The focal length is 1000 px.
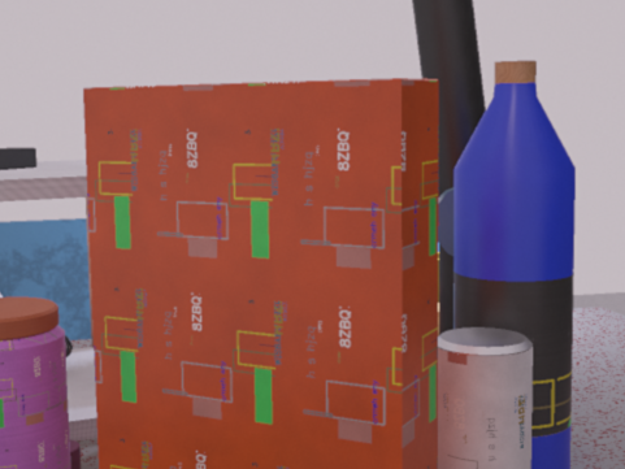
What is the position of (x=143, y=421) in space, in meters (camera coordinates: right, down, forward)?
(-0.106, 0.117, 0.626)

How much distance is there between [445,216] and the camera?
0.834 meters

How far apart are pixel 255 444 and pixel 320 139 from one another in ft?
0.607

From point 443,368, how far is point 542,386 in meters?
0.095

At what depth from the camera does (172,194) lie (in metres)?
0.595

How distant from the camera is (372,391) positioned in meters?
0.551

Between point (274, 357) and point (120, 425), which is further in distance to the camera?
point (120, 425)

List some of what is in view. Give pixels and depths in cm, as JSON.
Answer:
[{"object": "can", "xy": [484, 424], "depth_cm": 66.7}, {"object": "jar", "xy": [0, 412], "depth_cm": 64.6}, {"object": "block", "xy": [3, 159], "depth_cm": 92.0}, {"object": "bottle", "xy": [521, 251], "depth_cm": 71.5}]

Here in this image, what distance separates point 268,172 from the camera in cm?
56.3

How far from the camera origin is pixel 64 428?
2.247ft

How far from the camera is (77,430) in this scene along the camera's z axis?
852mm

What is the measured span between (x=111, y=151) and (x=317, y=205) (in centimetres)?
14.4

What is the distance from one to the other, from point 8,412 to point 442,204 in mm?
385

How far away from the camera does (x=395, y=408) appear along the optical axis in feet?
1.790

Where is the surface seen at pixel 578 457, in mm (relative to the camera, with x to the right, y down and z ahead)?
(211, 177, 804)

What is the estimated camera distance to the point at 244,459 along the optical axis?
0.594m
